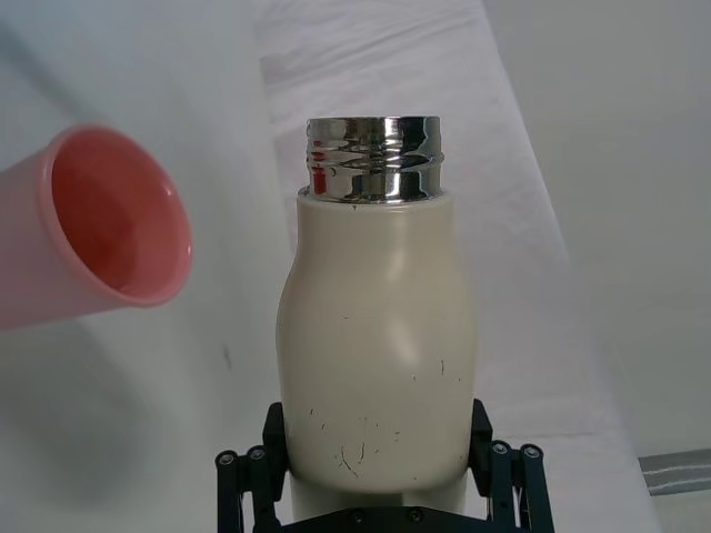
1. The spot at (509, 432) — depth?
46.9 cm
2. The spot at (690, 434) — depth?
61.6 cm
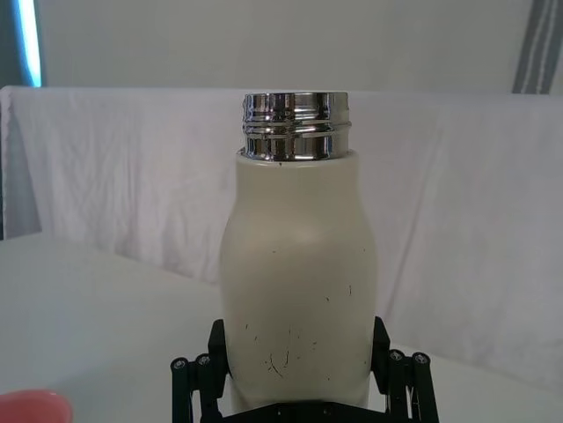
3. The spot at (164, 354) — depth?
38.4 cm
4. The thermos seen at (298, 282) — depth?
11.9 cm
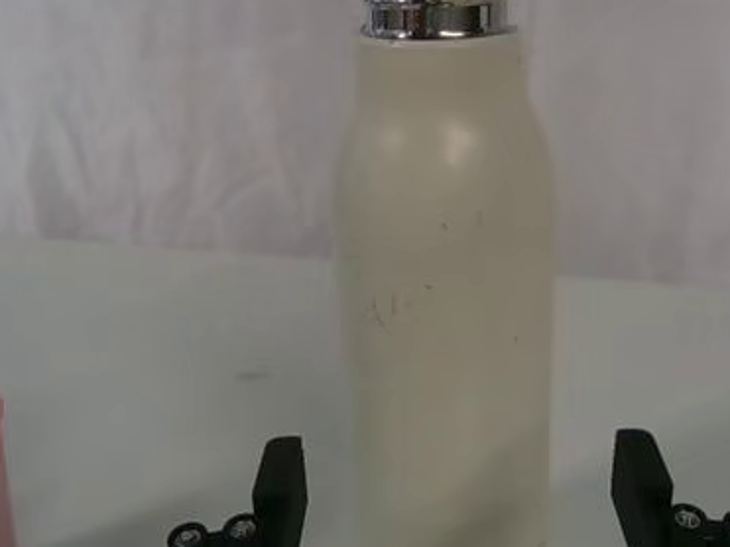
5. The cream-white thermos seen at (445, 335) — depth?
20.5 cm
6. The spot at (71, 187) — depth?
71.2 cm
